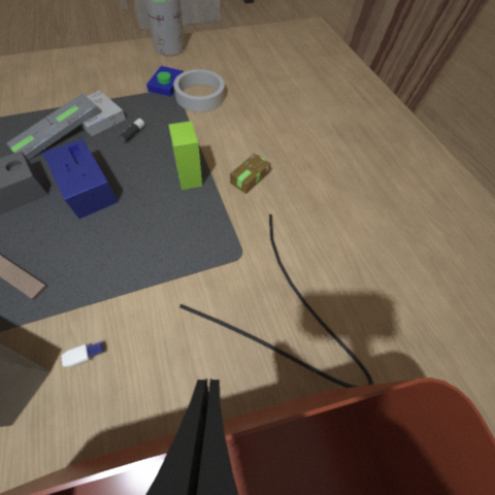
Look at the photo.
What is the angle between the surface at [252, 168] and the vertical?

About 90°.

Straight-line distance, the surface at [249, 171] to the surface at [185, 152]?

About 103 millimeters.

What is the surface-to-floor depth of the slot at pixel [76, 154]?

About 8 millimeters.

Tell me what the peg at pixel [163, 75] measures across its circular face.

About 24 millimeters.

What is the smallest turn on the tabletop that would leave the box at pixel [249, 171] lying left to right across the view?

About 50°.

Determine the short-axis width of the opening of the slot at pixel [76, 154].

About 13 millimeters.

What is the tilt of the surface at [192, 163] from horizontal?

About 90°.

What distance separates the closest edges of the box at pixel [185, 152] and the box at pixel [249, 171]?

About 43 millimeters.

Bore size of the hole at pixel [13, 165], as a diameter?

About 20 millimeters.

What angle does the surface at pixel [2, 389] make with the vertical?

About 0°.

